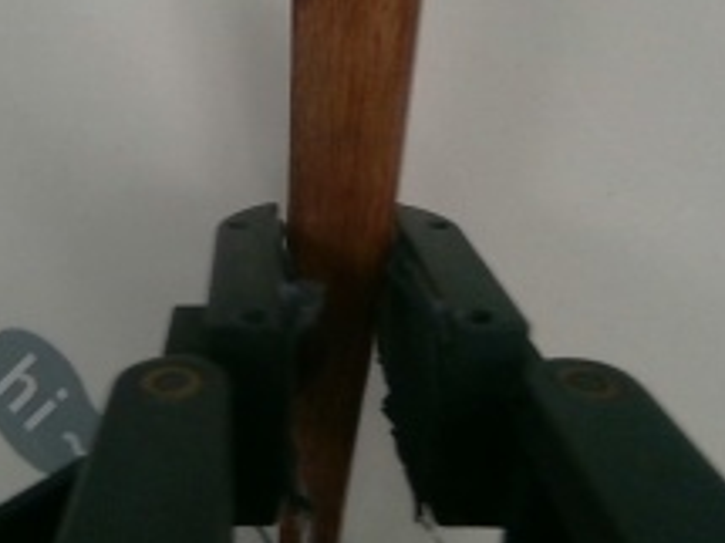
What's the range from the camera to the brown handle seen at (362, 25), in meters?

0.079

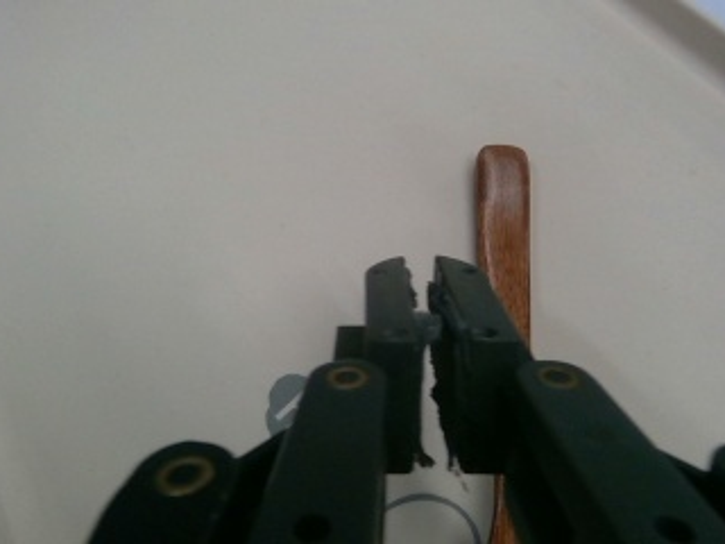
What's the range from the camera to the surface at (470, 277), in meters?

0.094

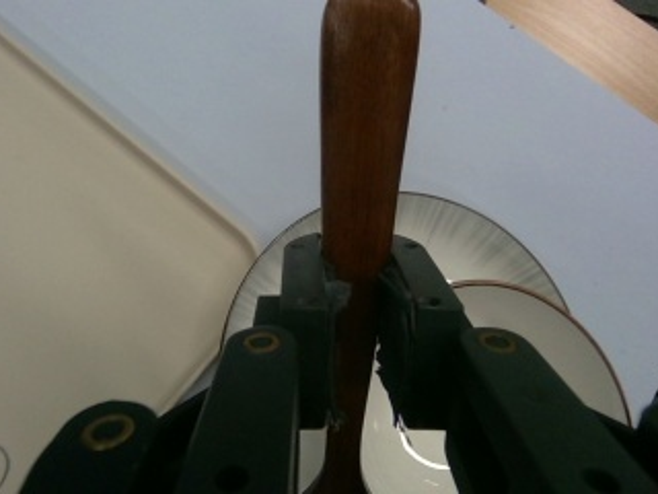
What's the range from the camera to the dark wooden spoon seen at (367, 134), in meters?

0.079

